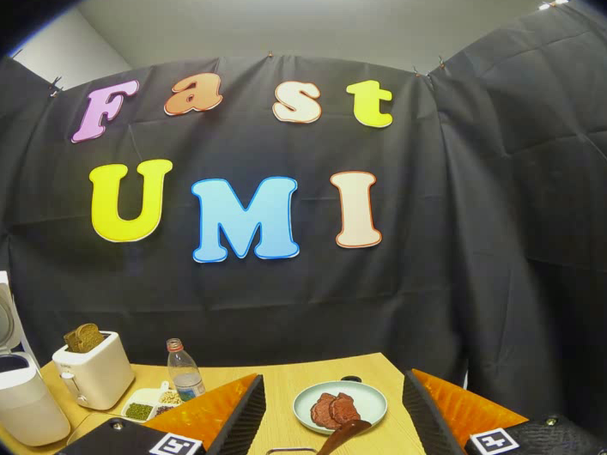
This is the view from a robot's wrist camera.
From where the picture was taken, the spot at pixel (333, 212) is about 36.3 in away.
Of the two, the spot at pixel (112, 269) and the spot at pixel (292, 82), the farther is the spot at pixel (292, 82).
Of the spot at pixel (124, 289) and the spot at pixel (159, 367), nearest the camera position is the spot at pixel (159, 367).
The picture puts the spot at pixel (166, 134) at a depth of 34.5 in.
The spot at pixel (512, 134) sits 27.0 in from the camera.
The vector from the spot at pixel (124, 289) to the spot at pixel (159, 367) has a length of 12.9 in.
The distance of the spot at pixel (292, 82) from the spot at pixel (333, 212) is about 24.9 in.
